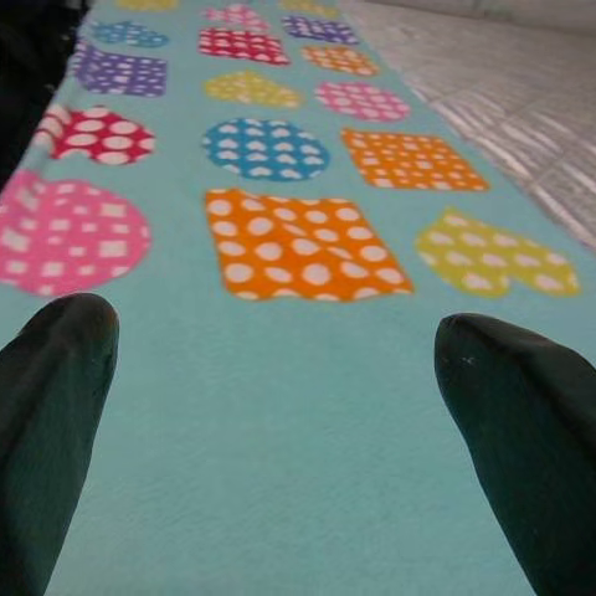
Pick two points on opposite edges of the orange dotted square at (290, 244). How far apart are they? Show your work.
Physical size ~ 13.7 cm
Edge pixels: (215, 244), (385, 246)
Apparent size = sqrt((385 - 215)**2 + (246 - 244)**2) = 170 px
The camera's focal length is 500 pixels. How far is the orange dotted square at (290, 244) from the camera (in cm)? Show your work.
Distance from the camera = focal length * physical size / apparent size = 500 * 13.7 / 170 = 40.3 cm
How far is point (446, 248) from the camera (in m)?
0.412
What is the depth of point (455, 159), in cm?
56.4
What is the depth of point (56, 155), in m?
0.443
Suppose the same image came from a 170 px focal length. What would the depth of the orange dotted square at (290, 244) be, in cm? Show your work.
Distance from the camera = focal length * physical size / apparent size = 170 * 13.7 / 170 = 13.7 cm
